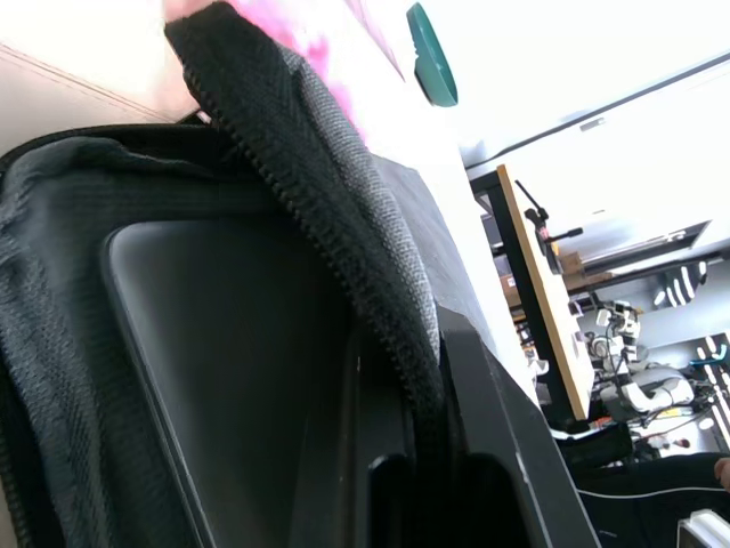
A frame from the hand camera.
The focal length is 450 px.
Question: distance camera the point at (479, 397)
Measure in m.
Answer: 0.062 m.

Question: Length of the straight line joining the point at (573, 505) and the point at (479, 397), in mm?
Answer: 17 mm.

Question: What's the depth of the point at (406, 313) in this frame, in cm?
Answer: 6.4 cm.

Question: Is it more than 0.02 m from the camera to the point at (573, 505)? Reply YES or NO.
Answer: YES.

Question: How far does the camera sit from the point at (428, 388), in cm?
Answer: 6.3 cm.

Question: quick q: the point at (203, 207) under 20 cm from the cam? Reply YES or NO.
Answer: YES.

